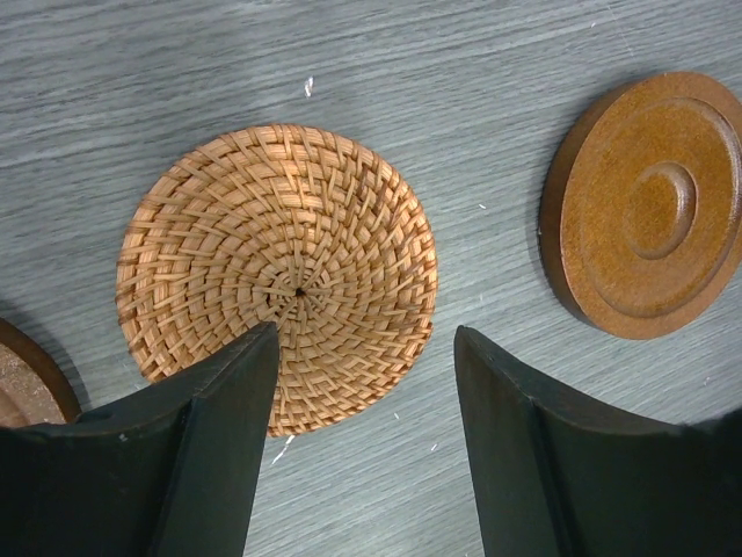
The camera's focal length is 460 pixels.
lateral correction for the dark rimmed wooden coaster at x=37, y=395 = left
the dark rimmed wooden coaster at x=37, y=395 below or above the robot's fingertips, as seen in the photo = below
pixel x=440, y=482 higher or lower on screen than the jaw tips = lower
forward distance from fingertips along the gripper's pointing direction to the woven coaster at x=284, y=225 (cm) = 2.4
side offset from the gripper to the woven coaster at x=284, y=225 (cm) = left: 2.6
